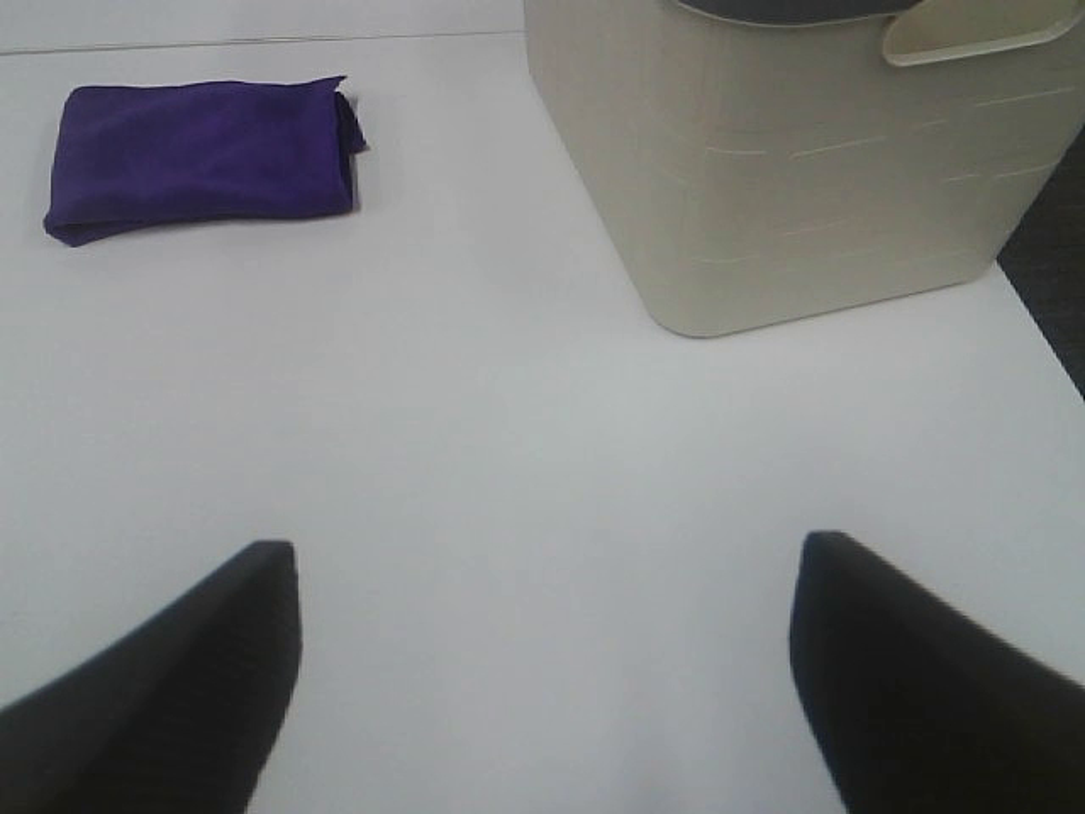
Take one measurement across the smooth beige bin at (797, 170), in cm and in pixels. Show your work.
Real size ~ 25.5 cm
Opposite edges: (577, 168), (1055, 168)
Apparent size = 1055 - 577 = 478 px
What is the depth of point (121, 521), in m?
0.389
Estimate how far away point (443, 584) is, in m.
0.368
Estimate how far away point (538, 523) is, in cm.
38.7
